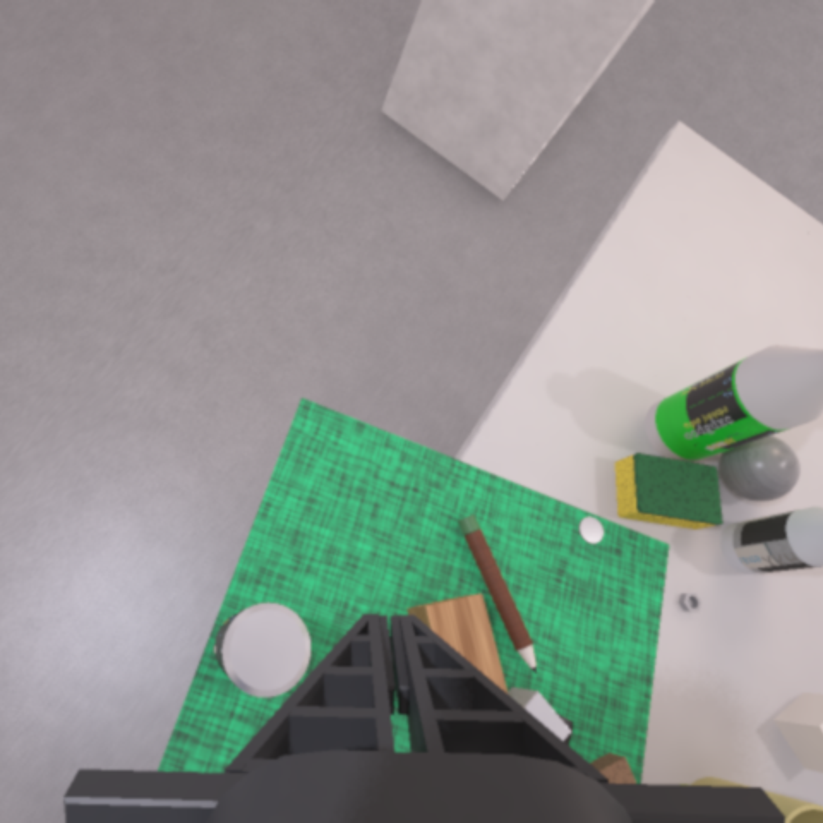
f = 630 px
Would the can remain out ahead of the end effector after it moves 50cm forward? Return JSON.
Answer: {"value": false}
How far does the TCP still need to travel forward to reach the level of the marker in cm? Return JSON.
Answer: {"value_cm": 37.0}
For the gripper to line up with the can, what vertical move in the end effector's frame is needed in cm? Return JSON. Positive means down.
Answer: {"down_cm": 13.4}
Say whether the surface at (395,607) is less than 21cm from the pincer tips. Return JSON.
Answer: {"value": false}
